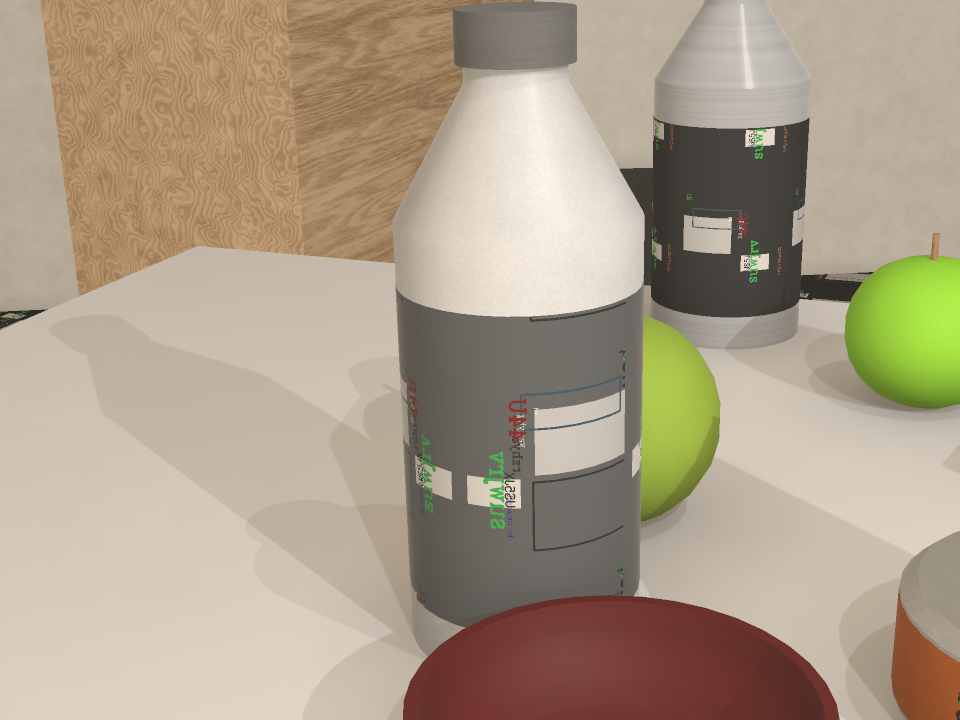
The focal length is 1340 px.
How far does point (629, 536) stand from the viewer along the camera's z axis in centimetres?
35.3

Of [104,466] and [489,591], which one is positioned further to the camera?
[104,466]

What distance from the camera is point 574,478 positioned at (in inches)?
13.12

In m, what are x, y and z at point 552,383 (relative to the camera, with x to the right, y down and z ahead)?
(0.017, 0.006, 0.323)

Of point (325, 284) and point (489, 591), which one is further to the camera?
point (325, 284)

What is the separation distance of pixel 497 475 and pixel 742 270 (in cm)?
28.3

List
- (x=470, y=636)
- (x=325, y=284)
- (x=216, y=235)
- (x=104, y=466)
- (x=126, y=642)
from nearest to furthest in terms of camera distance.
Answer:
1. (x=470, y=636)
2. (x=126, y=642)
3. (x=104, y=466)
4. (x=325, y=284)
5. (x=216, y=235)

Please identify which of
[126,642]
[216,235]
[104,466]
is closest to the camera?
[126,642]

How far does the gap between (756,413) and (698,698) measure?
0.704 feet

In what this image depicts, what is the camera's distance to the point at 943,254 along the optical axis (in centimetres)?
389.5

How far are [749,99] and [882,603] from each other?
0.249 m

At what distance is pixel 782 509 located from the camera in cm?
44.4

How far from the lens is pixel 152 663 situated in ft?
1.199

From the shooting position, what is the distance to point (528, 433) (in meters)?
0.327

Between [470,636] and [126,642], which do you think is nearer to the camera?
[470,636]

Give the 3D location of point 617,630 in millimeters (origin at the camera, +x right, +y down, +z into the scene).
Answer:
(35, 68, 337)

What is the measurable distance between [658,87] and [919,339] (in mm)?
166

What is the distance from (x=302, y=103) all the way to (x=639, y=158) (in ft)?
7.759

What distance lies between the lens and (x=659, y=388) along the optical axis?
0.403m

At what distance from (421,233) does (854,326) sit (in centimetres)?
25.1

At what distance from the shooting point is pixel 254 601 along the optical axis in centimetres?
39.6

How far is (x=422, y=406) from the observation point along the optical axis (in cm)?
33.8

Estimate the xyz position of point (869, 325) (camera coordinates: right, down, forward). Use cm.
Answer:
(14.7, -1.3, 50.8)
